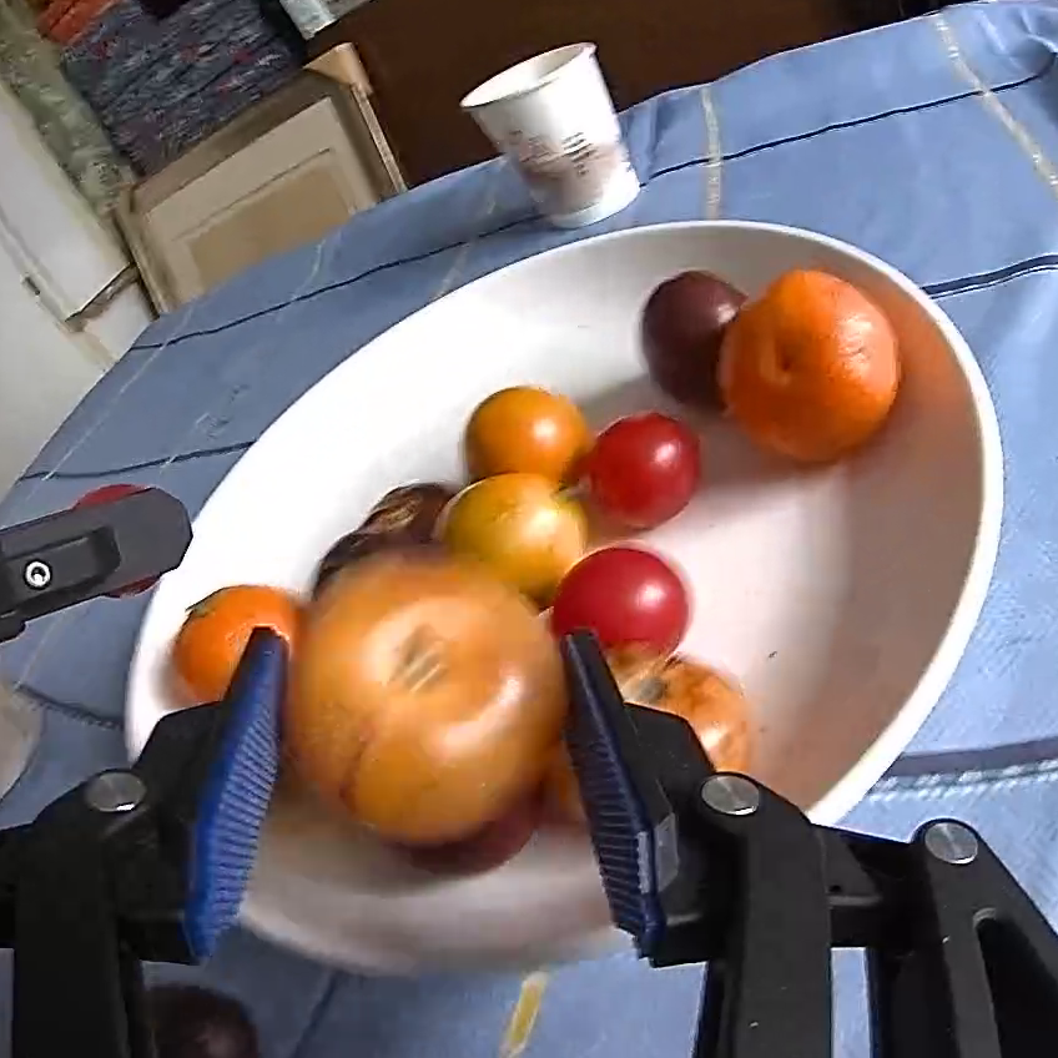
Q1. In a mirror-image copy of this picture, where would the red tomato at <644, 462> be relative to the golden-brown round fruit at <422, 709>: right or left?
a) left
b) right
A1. a

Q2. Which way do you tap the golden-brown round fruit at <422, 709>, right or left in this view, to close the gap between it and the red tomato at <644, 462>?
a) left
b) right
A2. b

